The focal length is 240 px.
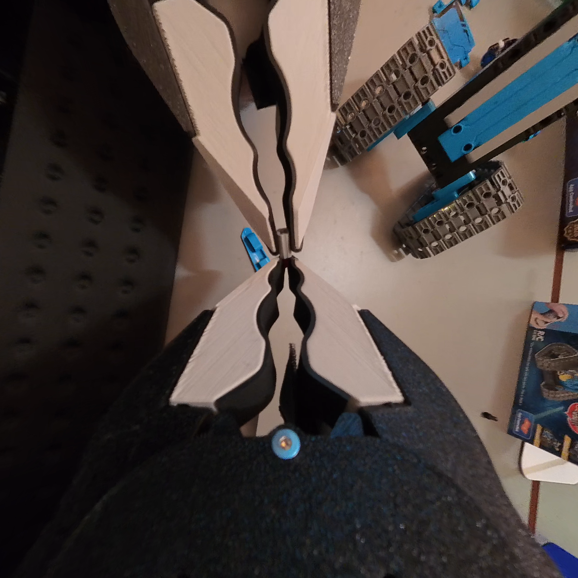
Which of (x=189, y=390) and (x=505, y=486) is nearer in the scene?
(x=189, y=390)

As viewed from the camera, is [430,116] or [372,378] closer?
[372,378]

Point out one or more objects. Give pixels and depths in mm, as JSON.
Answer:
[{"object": "blue clip", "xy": [254, 247], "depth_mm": 207}, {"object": "tracked model", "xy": [453, 200], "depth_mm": 205}]

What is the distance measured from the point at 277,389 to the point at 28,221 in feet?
0.690

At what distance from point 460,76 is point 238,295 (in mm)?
386

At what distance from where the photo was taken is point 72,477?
153 mm

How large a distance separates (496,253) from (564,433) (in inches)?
8.88

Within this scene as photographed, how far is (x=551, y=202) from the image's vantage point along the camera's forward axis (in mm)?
350

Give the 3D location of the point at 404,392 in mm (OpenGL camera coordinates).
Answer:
(31, -28, -66)

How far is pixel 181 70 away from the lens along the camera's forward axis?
0.091m

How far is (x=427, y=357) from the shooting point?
278 millimetres

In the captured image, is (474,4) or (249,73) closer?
(249,73)

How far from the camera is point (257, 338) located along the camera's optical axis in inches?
3.25

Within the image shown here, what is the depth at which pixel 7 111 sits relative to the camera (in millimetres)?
148

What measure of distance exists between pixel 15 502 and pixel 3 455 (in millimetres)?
29

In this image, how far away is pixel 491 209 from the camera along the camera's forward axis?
20.0cm

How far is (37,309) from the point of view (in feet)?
0.481

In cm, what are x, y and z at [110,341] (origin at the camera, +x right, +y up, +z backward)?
(-11.7, -3.4, -15.9)
